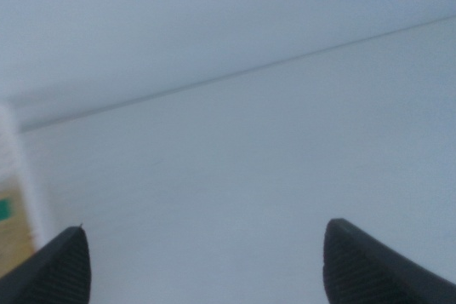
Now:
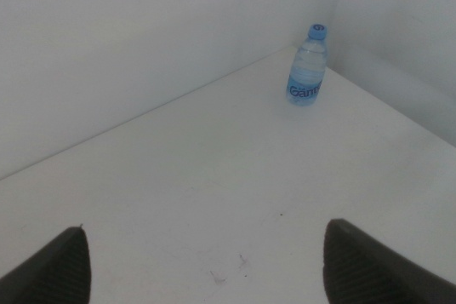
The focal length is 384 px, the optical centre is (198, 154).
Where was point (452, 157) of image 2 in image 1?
out of view
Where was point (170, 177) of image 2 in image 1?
[329, 148]
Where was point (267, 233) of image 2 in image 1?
[451, 256]
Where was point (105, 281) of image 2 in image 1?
[237, 254]
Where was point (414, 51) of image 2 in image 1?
out of view
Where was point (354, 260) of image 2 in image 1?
on the gripper
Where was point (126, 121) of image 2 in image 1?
[282, 65]
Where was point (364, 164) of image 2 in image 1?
out of view
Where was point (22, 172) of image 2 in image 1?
[159, 100]
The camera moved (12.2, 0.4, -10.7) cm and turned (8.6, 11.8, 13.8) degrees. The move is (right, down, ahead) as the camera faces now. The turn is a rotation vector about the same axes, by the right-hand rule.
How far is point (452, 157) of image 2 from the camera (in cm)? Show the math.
Same point in image 1: out of view, so can't triangulate
Depth by eye ≈ 68.8 cm
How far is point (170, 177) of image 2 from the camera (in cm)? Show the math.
Same point in image 1: (329, 148)
Lens distortion: small
Without the rotation = (329, 148) rotated by (-8.6, -11.8, -13.8) degrees = (248, 184)
Parallax in x = 248 - 170 = 78 px
Pixels from centre = 248 - 198 = 50 px
Depth = (focal length * move right - pixels from centre * move ahead) / parallax = (384 * 12.2 - 50 * (-10.7)) / 78 = (4684.8 - (-535)) / 78 = 5219.8 / 78 = 66.9 cm
